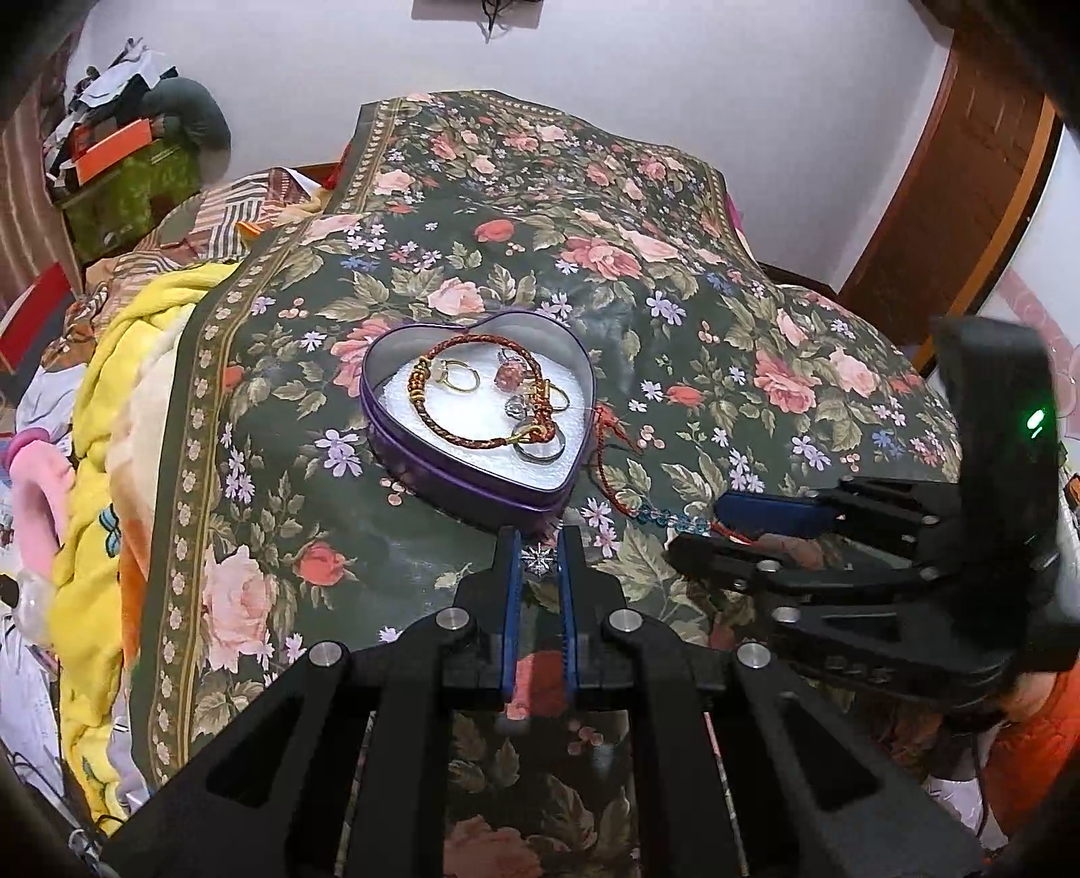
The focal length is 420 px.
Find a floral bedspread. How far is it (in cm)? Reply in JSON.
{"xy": [470, 205], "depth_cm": 29.4}
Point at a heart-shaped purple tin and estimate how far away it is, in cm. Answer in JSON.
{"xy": [474, 495], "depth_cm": 14.2}
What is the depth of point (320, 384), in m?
0.180
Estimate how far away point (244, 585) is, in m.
0.132
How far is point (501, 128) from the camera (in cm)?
58.4
